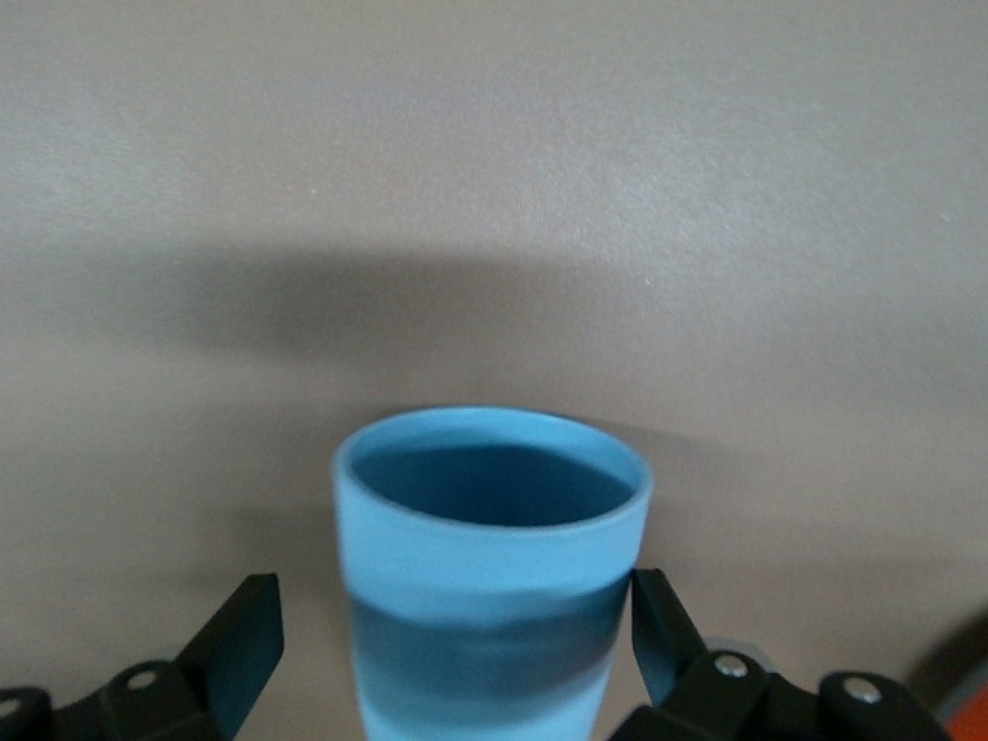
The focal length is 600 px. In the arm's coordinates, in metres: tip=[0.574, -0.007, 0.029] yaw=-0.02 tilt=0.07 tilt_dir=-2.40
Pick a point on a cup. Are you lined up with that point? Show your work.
Cup: at (487, 508)
Where the gripper would land: (458, 590)
Error right in the image: about 0.007 m
Error up in the image: about 0.016 m
Image right, in the arm's axes = (cos(yaw), sin(yaw)) = (cos(-0.02), sin(-0.02)) = (1.000, -0.020)
Image up, in the arm's axes = (-sin(yaw), cos(yaw)) = (0.020, 1.000)
Move = error right * image right + error up * image up = 0.007 * (1.000, -0.020) + 0.016 * (0.020, 1.000) = (0.007, 0.016) m
Target = tip + move = (0.574, -0.007) + (0.007, 0.016) = (0.581, 0.009) m
Distance to move = sqrt(0.007^2 + 0.016^2) = 0.017 m
Lined up (within 0.02 m)? 0.017 < 0.02, so yes
